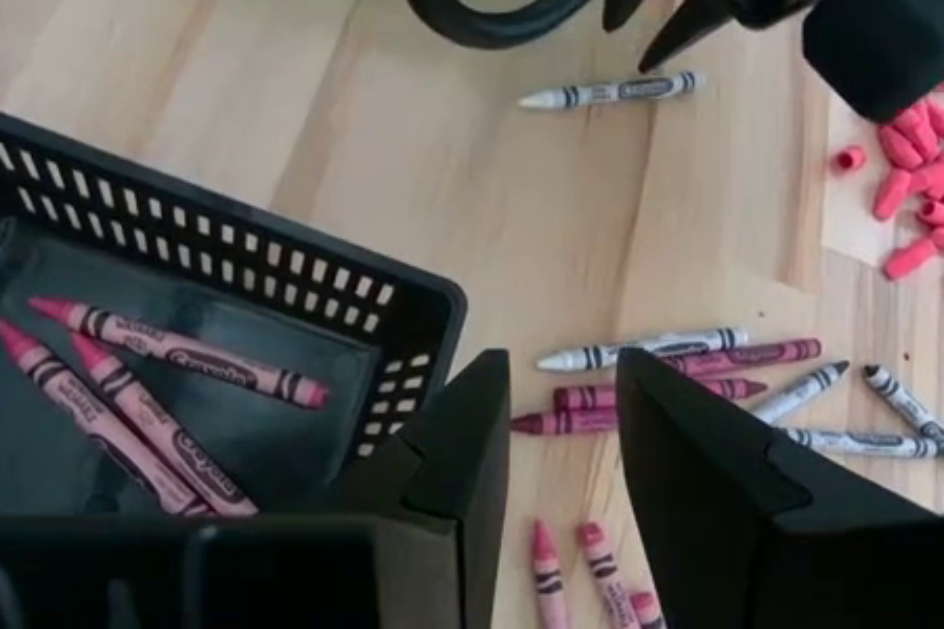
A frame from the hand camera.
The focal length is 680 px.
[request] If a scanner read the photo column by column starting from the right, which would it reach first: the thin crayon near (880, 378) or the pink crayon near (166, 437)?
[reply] The thin crayon
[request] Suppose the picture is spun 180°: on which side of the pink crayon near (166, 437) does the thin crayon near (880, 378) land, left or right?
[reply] Left
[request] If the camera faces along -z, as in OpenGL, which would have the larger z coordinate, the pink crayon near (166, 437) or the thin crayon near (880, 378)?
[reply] The pink crayon
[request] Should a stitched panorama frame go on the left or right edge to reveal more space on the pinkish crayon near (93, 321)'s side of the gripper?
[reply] Left
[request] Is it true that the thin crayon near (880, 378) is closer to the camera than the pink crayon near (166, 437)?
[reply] No
